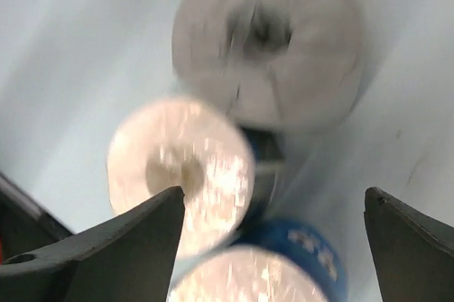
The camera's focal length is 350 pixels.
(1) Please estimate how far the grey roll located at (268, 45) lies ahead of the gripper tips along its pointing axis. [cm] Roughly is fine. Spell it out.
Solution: ten centimetres
